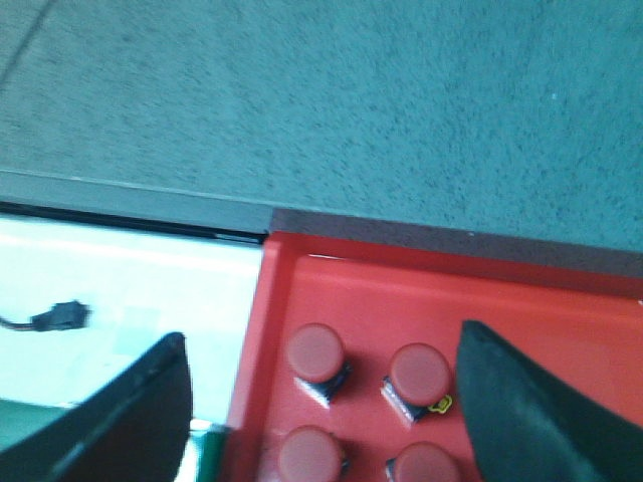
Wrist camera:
To crop this photo so the dark red-capped push button at [423, 462] is cut out but the red button at [311, 452] stays in, which side should be trimmed: left or right?
Answer: right
Reading the image from right to left, which do you come to first, the dark red-capped push button at [423, 462] or the red button at [311, 452]?
Answer: the dark red-capped push button
